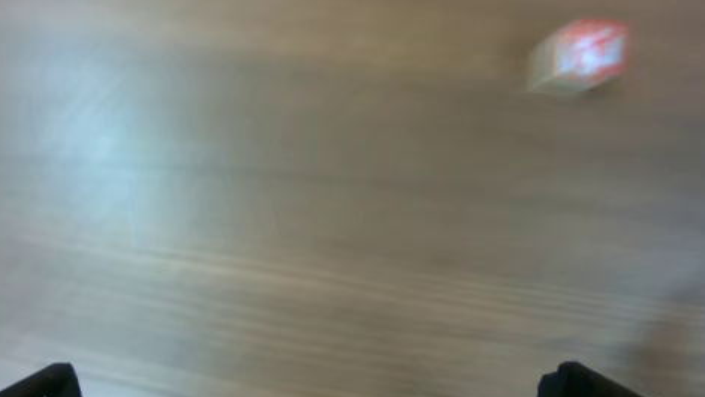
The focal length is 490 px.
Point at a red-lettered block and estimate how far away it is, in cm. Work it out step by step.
Location: (578, 59)
Edges: (579, 21), (579, 92)
Size in the image = 92 - 21 = 71 px
Real size ≈ 4.2 cm
Depth = focal length × real size / size in the image = 490 × 4.2 / 71 = 29.0 cm
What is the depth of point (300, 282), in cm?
31.3
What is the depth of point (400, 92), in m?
0.322
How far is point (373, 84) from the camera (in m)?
0.322
